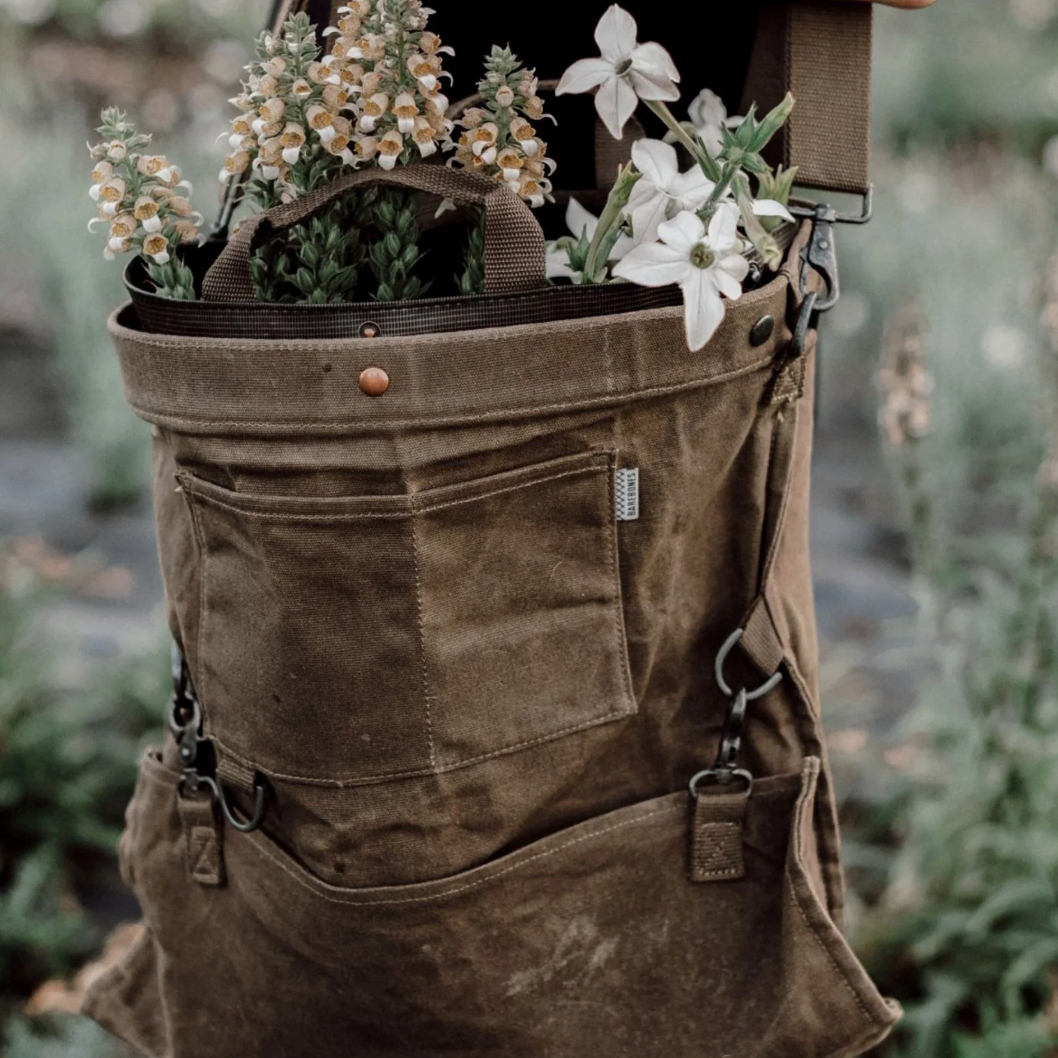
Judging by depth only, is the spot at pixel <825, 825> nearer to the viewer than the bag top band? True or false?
False.
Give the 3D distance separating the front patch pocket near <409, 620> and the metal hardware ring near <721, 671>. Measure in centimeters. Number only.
17.2
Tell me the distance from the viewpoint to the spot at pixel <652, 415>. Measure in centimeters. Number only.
87.4
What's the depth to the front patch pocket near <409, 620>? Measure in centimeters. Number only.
85.2
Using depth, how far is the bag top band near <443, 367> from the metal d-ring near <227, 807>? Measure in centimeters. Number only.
26.2
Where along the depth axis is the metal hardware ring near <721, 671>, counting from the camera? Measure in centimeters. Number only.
93.1
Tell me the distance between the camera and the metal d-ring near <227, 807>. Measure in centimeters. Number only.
93.8
